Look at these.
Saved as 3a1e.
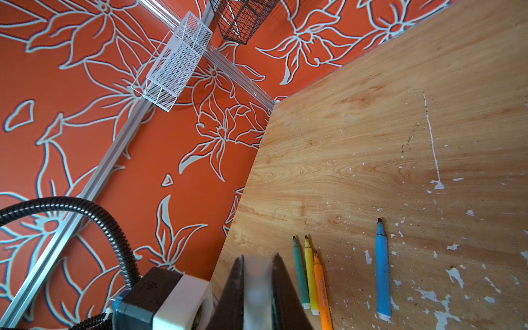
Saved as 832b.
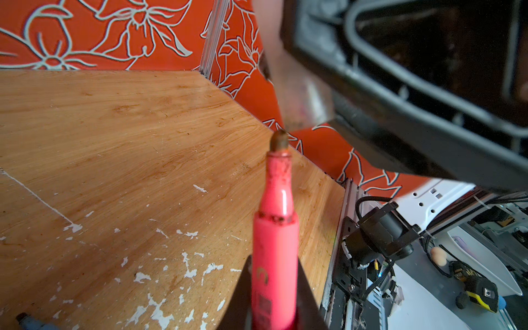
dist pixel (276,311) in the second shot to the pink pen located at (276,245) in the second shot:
1.9 cm
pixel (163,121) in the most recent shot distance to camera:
45.2 cm
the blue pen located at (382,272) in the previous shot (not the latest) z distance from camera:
26.8 cm
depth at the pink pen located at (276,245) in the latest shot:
5.5 cm
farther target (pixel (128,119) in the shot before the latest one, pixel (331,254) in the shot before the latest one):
pixel (128,119) in the shot before the latest one
